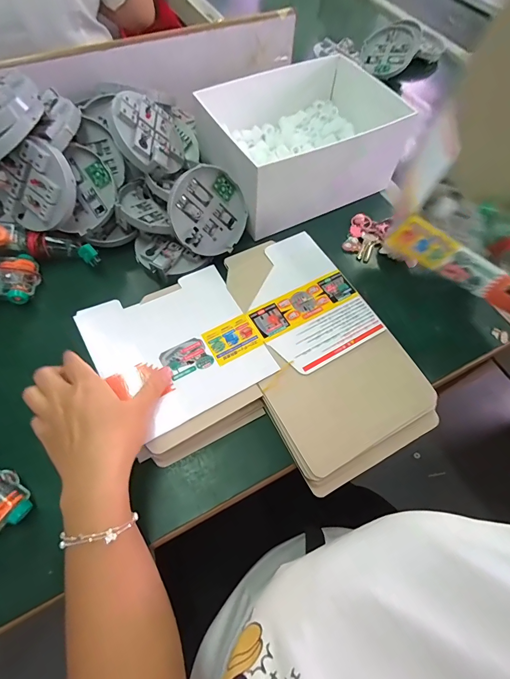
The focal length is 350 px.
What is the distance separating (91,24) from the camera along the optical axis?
704 mm

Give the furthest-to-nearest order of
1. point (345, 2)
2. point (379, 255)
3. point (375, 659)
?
point (345, 2) → point (379, 255) → point (375, 659)

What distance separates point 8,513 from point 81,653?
13.1cm

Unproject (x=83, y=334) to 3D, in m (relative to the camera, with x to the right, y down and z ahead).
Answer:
(-0.186, -0.005, 0.383)

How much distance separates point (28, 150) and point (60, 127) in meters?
0.051

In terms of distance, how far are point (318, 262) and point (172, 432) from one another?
275 mm

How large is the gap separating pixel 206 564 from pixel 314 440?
22.6cm

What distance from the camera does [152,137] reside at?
0.444 meters

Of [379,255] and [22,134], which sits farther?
[379,255]

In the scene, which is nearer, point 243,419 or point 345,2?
point 243,419

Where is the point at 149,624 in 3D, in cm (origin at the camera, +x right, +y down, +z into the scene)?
(-8.1, 21.7, 26.9)

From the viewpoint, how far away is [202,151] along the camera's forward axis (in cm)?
53.1

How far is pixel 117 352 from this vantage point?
0.380 m

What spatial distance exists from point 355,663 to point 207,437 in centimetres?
22.2

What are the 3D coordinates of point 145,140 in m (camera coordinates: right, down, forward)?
(-0.135, -0.246, 0.435)

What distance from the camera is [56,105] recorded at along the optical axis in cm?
43.6

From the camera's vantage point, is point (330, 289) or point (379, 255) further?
point (379, 255)

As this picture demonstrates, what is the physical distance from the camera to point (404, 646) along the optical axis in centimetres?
17.7

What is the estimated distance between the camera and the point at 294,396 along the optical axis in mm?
374

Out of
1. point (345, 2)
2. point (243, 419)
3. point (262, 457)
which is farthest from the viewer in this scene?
point (345, 2)

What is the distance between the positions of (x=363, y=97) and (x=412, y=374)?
433 millimetres

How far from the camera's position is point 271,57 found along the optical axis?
23.91 inches

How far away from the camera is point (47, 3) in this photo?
24.98 inches
